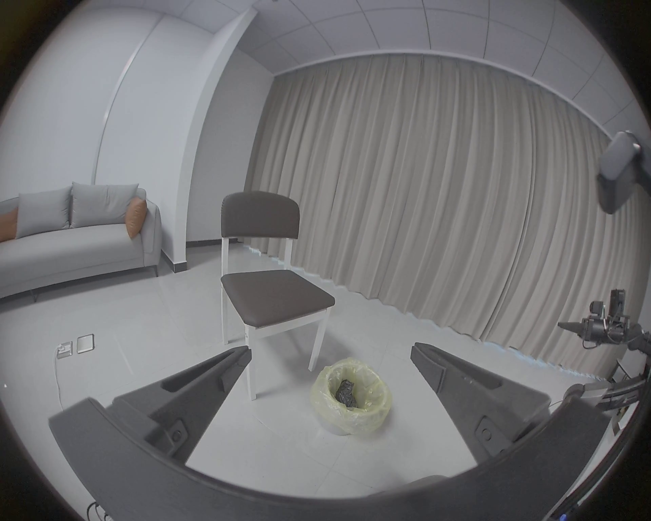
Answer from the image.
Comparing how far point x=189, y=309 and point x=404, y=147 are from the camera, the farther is point x=404, y=147.
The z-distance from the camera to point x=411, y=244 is 1.64 m.
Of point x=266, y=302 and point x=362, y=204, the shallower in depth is point x=266, y=302.
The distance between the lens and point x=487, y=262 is 1.21 m.
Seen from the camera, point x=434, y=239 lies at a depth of 1.51 m.
